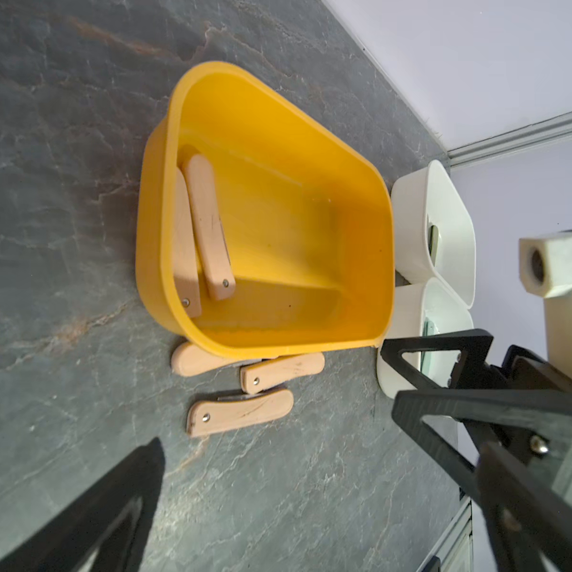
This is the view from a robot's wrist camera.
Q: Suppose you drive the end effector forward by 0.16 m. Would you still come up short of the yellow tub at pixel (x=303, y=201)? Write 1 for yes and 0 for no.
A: 1
